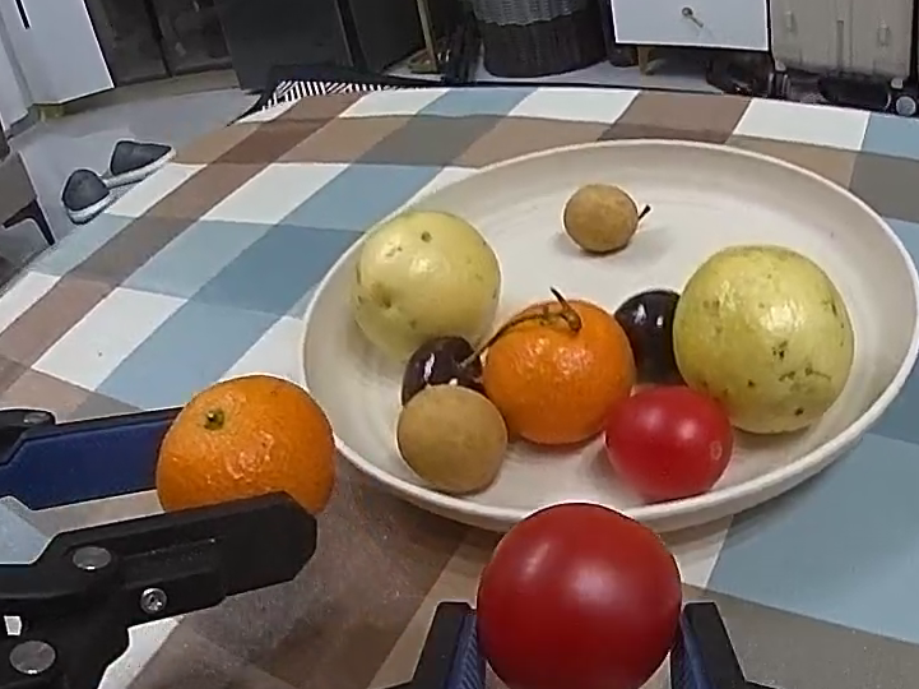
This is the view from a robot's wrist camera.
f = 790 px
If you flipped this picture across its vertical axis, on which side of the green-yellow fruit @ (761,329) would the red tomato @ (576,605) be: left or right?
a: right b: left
a
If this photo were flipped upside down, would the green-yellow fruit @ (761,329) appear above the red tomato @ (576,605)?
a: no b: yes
a
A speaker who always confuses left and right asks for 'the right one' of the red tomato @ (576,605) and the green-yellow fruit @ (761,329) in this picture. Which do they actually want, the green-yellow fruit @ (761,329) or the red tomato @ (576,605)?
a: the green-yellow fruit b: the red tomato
b
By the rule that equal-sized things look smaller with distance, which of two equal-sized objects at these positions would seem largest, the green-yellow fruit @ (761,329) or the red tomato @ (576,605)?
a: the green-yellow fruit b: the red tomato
b
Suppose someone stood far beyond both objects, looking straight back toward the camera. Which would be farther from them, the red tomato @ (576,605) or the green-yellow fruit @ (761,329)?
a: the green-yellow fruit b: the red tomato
b
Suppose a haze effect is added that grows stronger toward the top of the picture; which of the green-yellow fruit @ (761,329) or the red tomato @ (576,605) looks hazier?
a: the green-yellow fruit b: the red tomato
a
